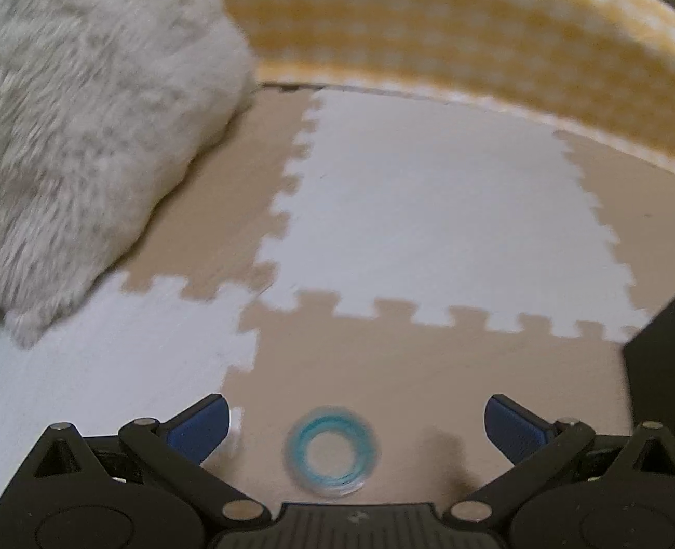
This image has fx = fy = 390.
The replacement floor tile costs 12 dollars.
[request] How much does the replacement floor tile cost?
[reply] The replacement floor tile costs 12 dollars.
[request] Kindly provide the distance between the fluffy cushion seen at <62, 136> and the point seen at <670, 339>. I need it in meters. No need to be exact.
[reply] Around 0.37 m, point to point.
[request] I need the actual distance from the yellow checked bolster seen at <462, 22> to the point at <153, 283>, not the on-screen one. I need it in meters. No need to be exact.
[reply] I get 0.37 m.
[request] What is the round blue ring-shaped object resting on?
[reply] It is resting on a beige foam mat tile.
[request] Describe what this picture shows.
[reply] A robot gripper is over a floor of white and beige interlocking mat tiles, with a small blue ring-shaped object, a fluffy grey item and yellow checked fabric in view.
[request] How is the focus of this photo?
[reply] Soft and slightly blurry.
